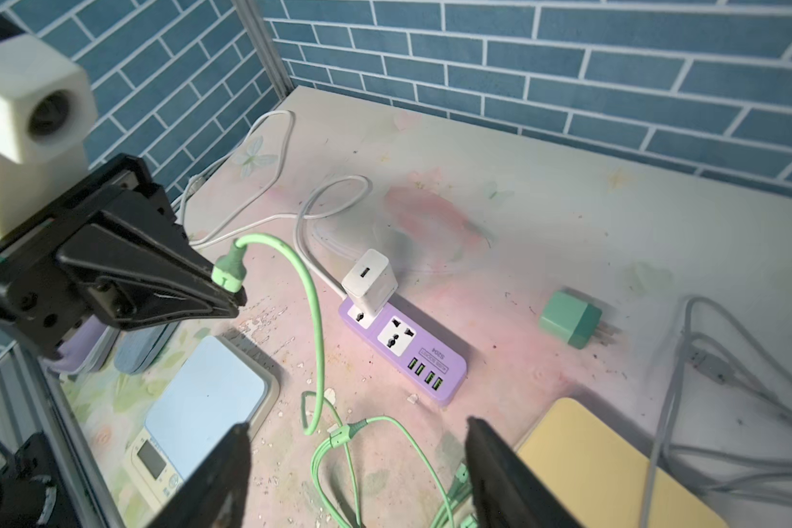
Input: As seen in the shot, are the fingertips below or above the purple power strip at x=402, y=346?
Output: below
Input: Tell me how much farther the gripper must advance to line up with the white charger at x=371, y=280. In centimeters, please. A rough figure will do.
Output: ~24 cm
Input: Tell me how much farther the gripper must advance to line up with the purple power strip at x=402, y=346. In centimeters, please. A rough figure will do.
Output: ~22 cm
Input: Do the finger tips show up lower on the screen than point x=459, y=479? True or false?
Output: false
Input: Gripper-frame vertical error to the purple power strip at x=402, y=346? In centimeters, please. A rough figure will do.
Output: 17 cm down
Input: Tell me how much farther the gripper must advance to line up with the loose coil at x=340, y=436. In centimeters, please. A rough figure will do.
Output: ~17 cm
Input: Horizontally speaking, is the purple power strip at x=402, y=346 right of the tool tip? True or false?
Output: true
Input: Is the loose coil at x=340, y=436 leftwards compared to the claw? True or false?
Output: true
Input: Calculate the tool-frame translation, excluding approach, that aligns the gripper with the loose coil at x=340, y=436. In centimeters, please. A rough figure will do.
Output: 1 cm to the left, 25 cm down
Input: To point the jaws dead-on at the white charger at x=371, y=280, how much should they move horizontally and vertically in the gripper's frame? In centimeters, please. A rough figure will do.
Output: 2 cm to the right, 10 cm down
